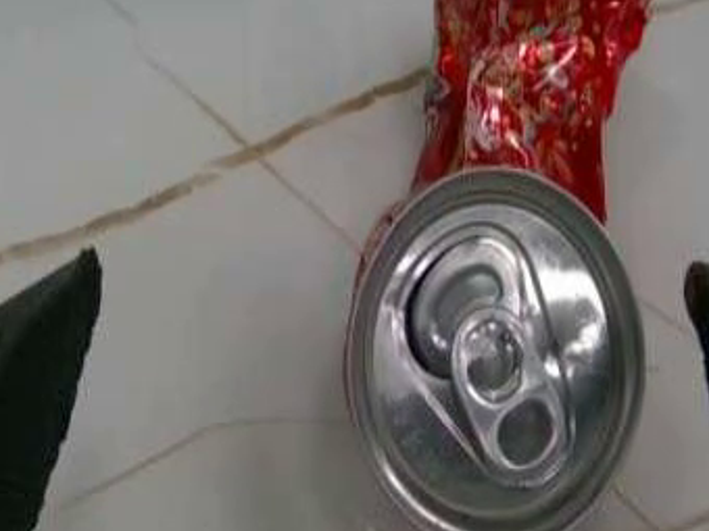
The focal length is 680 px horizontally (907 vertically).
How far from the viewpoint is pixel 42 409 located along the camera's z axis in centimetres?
9.3

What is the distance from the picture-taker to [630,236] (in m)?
0.182

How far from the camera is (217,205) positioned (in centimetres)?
19.2

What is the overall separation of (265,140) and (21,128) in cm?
8.0

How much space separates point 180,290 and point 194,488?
0.144 feet

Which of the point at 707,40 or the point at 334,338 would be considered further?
the point at 707,40

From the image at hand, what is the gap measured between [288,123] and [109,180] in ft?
0.182

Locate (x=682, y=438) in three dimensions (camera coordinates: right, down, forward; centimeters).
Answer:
(7.3, 2.9, 15.4)

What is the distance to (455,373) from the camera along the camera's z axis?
127mm

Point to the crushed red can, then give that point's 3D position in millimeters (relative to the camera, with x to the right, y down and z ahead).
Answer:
[514, 325], at (30, 8, 129)

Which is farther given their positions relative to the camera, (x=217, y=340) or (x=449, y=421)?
(x=217, y=340)

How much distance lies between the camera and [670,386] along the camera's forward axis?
16.0 cm

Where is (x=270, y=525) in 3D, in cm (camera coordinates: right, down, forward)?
(-1.8, 4.2, 14.6)

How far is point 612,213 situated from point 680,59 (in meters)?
0.059

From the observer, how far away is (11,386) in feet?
0.280

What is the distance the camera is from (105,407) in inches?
6.32

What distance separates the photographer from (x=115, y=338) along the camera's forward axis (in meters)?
0.170
